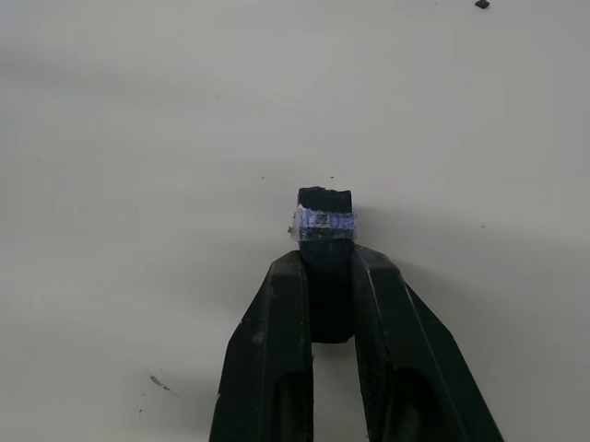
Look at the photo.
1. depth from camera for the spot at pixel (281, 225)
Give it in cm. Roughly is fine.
12 cm
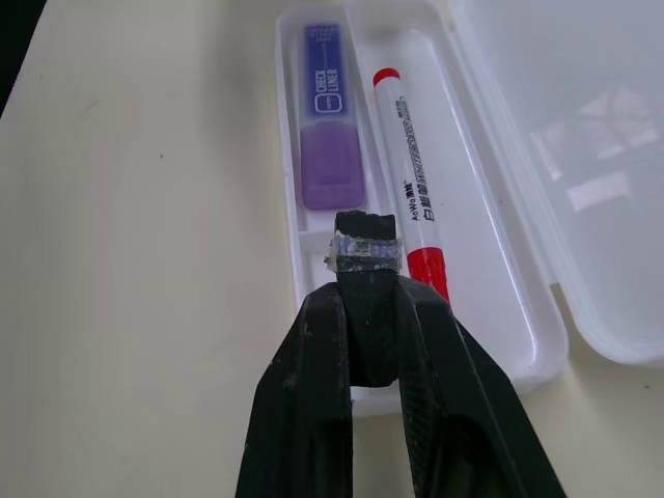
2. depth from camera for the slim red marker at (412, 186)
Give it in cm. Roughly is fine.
17 cm
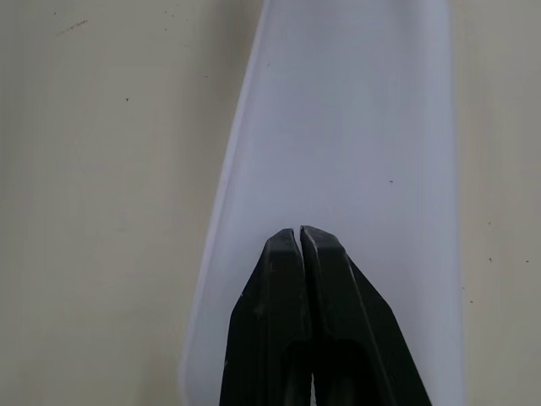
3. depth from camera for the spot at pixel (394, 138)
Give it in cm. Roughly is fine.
13 cm
